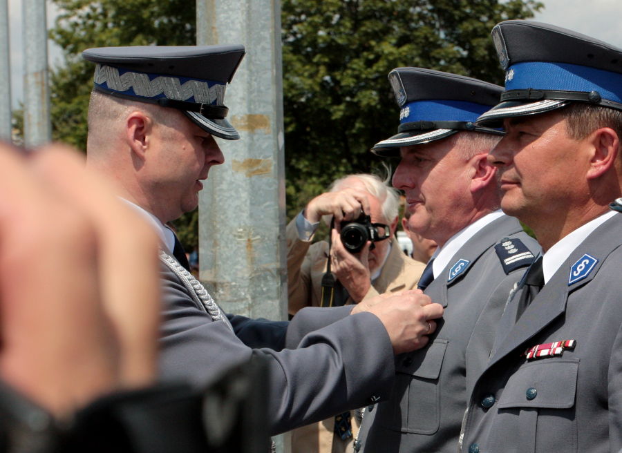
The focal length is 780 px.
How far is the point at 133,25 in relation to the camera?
20.3 meters

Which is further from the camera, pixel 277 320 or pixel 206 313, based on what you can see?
pixel 277 320

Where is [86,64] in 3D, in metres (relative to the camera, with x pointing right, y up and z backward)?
(-6.16, 4.44, -21.48)

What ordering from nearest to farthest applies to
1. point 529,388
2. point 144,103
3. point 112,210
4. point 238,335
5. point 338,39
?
point 112,210 < point 529,388 < point 144,103 < point 238,335 < point 338,39

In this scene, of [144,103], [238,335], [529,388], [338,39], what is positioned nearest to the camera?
[529,388]

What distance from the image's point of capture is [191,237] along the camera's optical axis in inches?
769

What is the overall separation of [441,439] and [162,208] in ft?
3.49

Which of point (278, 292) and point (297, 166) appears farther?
point (297, 166)

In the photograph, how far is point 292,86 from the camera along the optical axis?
1836 cm

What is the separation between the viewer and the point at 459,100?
2.84 meters

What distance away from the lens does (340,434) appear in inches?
146

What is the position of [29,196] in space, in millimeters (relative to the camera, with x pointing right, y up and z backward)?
(-188, 20, -524)

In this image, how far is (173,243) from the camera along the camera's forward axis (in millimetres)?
2537

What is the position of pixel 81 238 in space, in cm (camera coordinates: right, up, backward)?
(-16, -1, -53)

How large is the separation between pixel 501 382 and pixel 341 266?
1.89m

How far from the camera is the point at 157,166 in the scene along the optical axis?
2.23m

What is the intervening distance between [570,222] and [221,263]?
138 centimetres

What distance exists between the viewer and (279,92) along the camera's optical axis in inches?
118

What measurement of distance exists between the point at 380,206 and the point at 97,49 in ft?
6.78

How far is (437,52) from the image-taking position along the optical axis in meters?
18.1

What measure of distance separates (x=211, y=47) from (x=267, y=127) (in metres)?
0.52

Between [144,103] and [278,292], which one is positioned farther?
[278,292]

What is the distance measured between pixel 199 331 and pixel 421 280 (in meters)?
1.13
